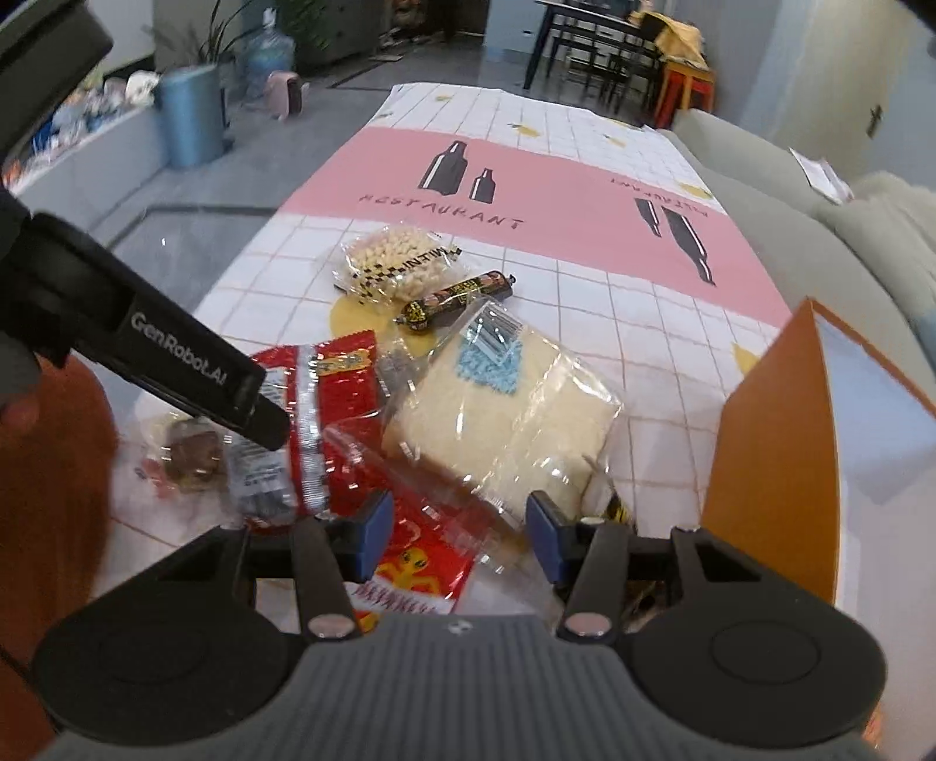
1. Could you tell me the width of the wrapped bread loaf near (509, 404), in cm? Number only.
9.2
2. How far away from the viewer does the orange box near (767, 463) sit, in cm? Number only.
18.3
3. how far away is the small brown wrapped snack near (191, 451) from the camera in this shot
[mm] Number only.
189
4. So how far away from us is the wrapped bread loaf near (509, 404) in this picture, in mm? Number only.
221
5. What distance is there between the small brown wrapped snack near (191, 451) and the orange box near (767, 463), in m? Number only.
0.292
